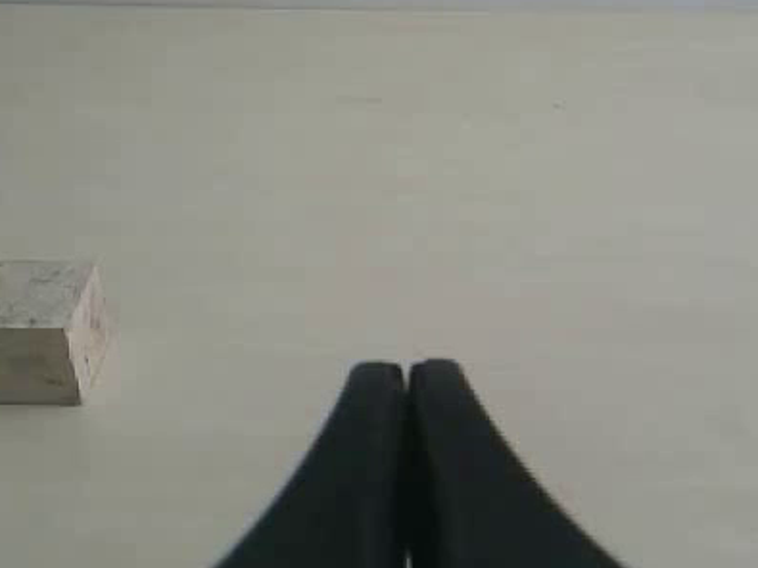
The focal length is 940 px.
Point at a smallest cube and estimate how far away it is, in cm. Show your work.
Location: (37, 321)
Endpoints: (35, 261), (35, 402)
Size in the image = 402 - 261 = 141 px
True size ≈ 5.3 cm
Distance = focal length * true size / size in the image = 940 * 5.3 / 141 = 35.3 cm
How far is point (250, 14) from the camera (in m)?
0.675
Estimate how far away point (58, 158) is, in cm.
51.3
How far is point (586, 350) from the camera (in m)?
0.386
